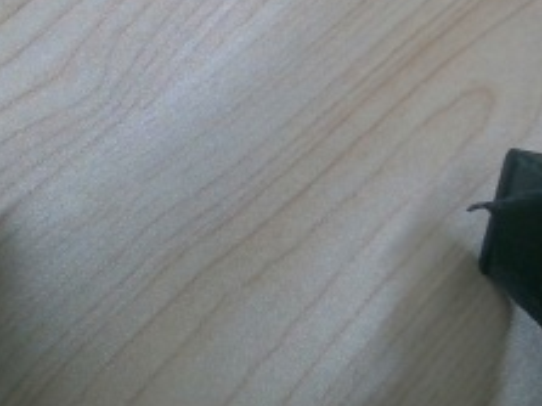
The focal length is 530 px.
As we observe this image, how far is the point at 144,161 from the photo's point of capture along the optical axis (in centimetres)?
10.2

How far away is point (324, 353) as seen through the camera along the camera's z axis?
0.314 ft

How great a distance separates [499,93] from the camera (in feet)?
0.39

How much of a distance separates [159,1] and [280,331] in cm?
7.7

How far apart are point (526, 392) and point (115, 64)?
3.88 inches

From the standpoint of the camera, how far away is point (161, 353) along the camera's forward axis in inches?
3.58

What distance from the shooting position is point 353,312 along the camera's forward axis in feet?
0.33

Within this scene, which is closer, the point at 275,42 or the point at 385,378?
the point at 385,378

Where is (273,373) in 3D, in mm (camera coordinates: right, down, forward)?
(0, 29, 93)

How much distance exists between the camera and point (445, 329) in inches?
3.96

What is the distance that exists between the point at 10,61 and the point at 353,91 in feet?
0.24

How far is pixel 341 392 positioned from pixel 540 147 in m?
0.07

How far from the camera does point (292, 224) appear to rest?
0.10 metres

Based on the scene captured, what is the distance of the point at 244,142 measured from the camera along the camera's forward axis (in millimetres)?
107

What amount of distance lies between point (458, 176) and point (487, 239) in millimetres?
17

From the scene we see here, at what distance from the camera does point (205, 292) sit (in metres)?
0.10

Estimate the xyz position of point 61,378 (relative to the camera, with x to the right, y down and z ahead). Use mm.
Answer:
(-36, 30, 87)

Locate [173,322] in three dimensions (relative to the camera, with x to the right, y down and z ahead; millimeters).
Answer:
(-17, 21, 93)

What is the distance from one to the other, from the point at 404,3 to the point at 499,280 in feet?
0.21
